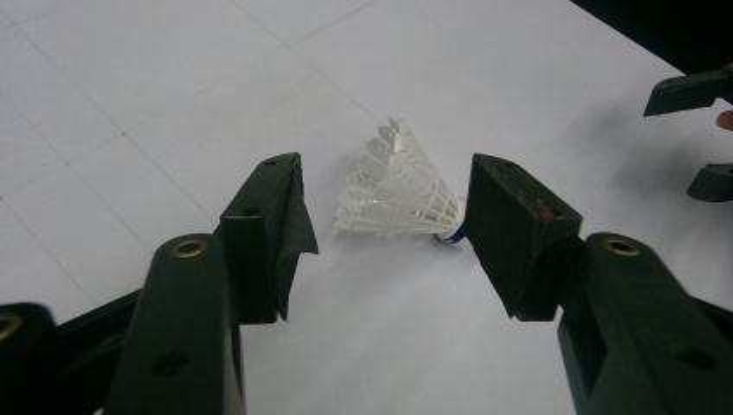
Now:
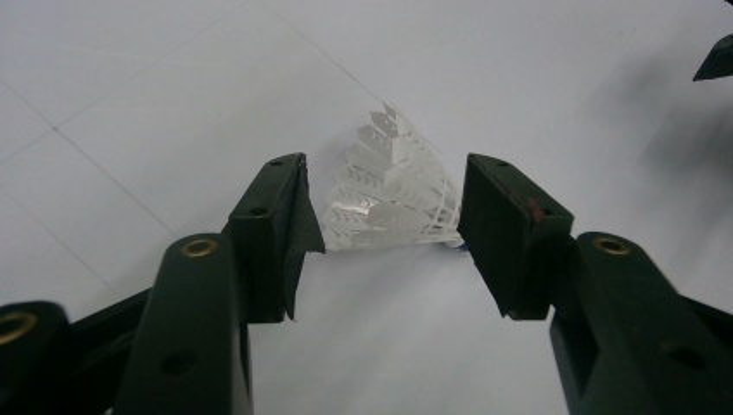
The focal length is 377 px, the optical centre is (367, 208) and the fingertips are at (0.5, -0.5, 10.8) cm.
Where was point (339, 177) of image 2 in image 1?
[350, 182]
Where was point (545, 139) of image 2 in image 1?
[525, 163]
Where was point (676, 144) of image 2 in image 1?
[640, 174]
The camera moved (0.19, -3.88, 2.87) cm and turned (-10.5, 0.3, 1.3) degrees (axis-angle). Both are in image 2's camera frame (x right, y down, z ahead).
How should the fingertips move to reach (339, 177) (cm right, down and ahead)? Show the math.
Match in image 1: (350, 182)
Lens distortion: small
With the camera's turn undone = (350, 182) rotated by (10.5, -0.3, -1.3) degrees = (346, 111)
Disparity in y = 111 - 177 = -66 px
Pixels from centre = 111 - 208 = -97 px
Depth = (focal length × move down - pixels from centre × move ahead) / disparity = (377 × (-3.88) - (-97) × 2.87) / (-66) = (-1462.76 - (-278.39)) / (-66) = -1184.37 / (-66) = 17.9 cm
Right of the camera = (x - centre x) × depth / focal length = (339 - 367) × 17.9 / 377 = -1.3 cm
Down from the camera = (y - centre y) × depth / focal length = (177 - 208) × 17.9 / 377 = -1.5 cm
From the fingertips = (right, down, depth) - fingertips = (-1.3, -1.5, 17.9) - (0.5, -0.5, 10.8) = (-1.8, -1.0, 7.1) cm
Between the fingers? no
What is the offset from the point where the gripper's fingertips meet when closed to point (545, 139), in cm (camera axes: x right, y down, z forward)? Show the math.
Match in image 1: (525, 163)
Lens distortion: small
With the camera's turn undone = (525, 163) rotated by (10.5, -0.3, -1.3) degrees = (527, 87)
Disparity in y = 87 - 139 = -52 px
Pixels from centre = 87 - 208 = -121 px
Depth = (focal length × move down - pixels from centre × move ahead) / disparity = (377 × (-3.88) - (-121) × 2.87) / (-52) = (-1462.76 - (-347.27)) / (-52) = -1115.49 / (-52) = 21.5 cm
Right of the camera = (x - centre x) × depth / focal length = (545 - 367) × 21.5 / 377 = 10.2 cm
Down from the camera = (y - centre y) × depth / focal length = (139 - 208) × 21.5 / 377 = -3.9 cm
From the fingertips = (right, down, depth) - fingertips = (10.2, -3.9, 21.5) - (0.5, -0.5, 10.8) = (9.7, -3.4, 10.7) cm
Between the fingers? no
